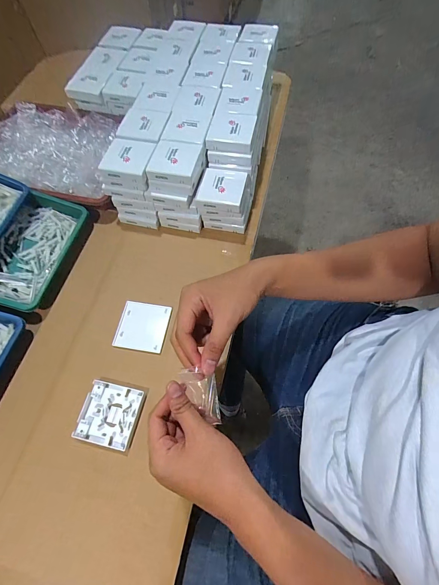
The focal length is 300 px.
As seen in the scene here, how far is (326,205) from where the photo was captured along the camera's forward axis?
1.846m

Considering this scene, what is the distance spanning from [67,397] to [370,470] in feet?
1.481

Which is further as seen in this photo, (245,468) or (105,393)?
(105,393)

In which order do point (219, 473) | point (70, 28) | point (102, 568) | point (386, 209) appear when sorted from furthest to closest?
point (386, 209) > point (70, 28) > point (102, 568) > point (219, 473)

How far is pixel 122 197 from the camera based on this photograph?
580mm

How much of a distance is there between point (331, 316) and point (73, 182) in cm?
57.8

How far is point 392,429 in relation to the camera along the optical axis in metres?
0.269

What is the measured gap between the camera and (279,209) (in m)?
1.552

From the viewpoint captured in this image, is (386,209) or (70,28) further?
(386,209)

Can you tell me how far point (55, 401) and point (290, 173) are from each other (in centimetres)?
163.1

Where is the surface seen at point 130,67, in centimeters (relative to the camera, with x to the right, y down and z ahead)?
(-20.4, -51.6, 68.6)

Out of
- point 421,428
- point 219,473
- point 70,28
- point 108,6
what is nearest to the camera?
point 421,428

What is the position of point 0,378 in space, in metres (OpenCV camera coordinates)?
(-0.358, 0.141, 0.491)

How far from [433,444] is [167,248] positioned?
50.9 centimetres

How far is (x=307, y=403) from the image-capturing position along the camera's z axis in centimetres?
37.4

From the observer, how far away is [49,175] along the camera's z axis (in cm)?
63.6

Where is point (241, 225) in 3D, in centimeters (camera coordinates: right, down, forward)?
(4.3, -13.4, 60.1)

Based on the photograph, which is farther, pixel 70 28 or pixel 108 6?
pixel 70 28

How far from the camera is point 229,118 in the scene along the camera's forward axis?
0.576 meters

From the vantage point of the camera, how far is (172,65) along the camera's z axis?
64.0 cm

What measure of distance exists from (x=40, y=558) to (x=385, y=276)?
0.586m

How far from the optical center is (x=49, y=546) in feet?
1.327

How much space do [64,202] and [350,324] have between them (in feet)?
1.916
